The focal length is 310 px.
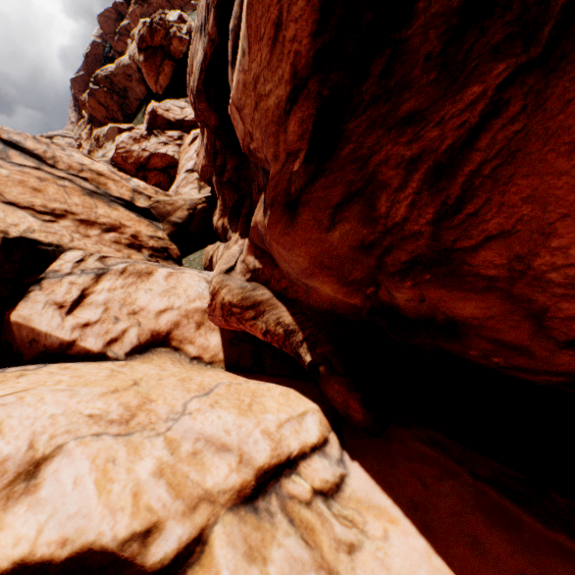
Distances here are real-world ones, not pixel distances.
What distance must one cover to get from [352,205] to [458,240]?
6.01 ft

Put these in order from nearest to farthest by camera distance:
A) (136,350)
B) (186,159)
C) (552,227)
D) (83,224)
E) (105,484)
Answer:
1. (552,227)
2. (105,484)
3. (136,350)
4. (83,224)
5. (186,159)

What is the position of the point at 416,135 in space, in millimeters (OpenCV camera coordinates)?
(1901, -2233, 4532)

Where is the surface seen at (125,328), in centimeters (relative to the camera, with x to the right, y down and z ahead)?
(-571, 142, 1122)

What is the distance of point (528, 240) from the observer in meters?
3.71

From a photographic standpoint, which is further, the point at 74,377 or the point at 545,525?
the point at 74,377

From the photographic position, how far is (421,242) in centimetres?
483

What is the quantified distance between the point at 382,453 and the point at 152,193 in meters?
22.4

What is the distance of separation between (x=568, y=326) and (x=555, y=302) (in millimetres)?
400

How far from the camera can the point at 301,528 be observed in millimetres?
5614

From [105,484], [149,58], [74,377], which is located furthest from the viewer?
[149,58]

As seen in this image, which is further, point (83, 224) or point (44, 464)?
point (83, 224)

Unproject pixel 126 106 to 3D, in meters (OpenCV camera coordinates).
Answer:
(-37.97, -42.81, 73.99)

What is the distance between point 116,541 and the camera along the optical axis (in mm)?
5331

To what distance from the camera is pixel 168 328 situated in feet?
37.0

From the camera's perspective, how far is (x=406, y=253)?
5080 millimetres

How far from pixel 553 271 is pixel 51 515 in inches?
337

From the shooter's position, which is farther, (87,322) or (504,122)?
(87,322)

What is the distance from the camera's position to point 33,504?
5729 mm

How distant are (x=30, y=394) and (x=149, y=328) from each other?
3912mm

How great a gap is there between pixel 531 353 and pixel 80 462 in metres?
8.08

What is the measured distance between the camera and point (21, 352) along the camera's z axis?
11.3 meters

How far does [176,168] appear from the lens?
31603 mm
